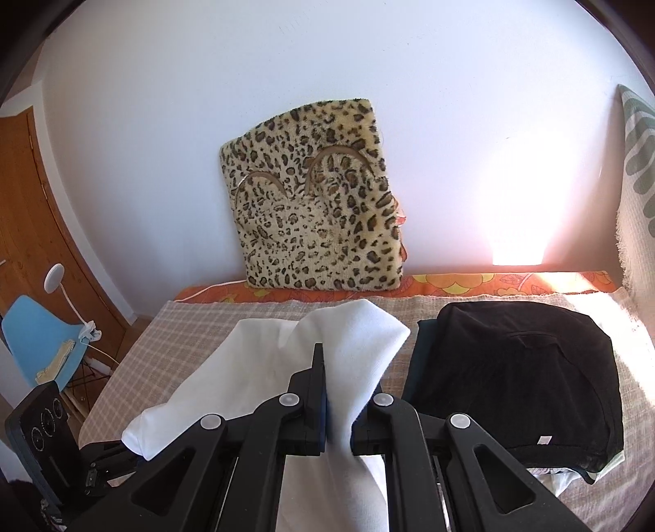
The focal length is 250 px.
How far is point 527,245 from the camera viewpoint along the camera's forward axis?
42.5 cm

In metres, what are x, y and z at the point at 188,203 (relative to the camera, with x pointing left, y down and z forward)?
(0.429, -0.244, 0.648)

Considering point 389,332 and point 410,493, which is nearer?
point 410,493

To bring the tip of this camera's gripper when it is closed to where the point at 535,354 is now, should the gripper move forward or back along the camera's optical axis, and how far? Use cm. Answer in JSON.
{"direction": "forward", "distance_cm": 5.7}

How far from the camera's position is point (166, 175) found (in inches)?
23.62

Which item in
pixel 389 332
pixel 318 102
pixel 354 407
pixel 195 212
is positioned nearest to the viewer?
pixel 354 407

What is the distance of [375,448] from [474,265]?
0.549 meters

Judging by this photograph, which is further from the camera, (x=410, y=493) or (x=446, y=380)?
(x=446, y=380)

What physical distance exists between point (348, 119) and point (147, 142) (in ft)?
2.124

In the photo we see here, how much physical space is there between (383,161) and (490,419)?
1.257ft

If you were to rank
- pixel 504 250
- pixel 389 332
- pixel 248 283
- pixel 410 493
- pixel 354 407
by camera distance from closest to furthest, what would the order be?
pixel 410 493 → pixel 354 407 → pixel 389 332 → pixel 504 250 → pixel 248 283

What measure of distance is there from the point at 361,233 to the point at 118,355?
5.791ft

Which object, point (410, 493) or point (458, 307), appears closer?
point (410, 493)

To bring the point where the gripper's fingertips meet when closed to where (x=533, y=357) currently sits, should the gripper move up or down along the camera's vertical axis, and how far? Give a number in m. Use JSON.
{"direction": "down", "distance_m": 0.038}

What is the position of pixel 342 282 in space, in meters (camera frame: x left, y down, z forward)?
(-0.024, -0.003, 0.474)

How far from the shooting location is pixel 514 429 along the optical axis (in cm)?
14.9

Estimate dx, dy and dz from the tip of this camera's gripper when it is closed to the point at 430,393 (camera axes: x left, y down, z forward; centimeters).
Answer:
(-9.4, 6.7, 8.0)

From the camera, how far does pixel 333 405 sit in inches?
3.26

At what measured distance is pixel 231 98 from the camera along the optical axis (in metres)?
0.413

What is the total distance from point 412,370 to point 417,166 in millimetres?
363

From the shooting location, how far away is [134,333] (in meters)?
1.340

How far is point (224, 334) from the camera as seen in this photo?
0.479m

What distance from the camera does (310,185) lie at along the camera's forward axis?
0.445 m

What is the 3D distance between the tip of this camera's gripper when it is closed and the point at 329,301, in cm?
34.3

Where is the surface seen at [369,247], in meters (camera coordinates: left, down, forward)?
(-0.067, -0.063, 0.431)

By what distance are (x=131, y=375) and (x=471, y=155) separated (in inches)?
35.53

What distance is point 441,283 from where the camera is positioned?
0.425m
